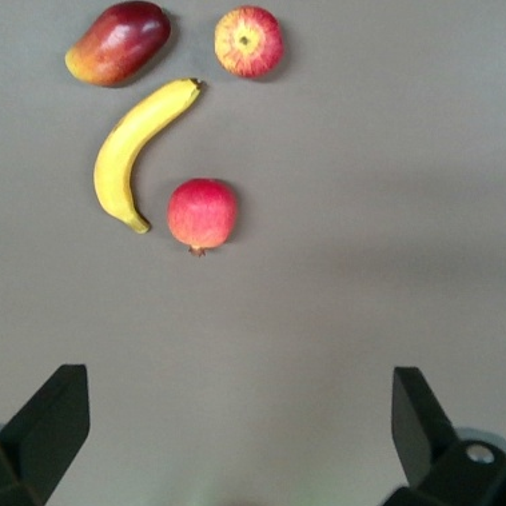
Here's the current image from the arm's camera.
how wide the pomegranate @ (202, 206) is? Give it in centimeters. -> About 7.8 centimetres.
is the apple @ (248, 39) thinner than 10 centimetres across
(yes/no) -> yes
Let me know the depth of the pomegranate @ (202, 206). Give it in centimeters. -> Roughly 55.2 centimetres from the viewpoint.
